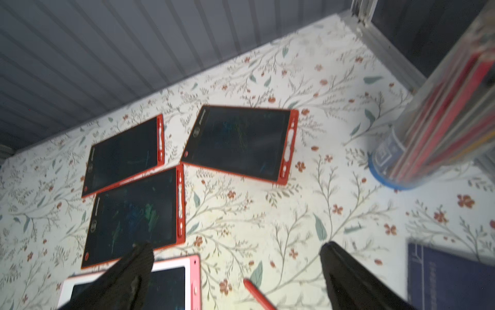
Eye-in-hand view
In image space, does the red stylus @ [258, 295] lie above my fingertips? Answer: no
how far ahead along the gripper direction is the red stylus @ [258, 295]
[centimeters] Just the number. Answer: 6.7
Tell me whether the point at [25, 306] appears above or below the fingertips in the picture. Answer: below
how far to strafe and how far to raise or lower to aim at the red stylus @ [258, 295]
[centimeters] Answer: right by 2.4 and down by 17.8
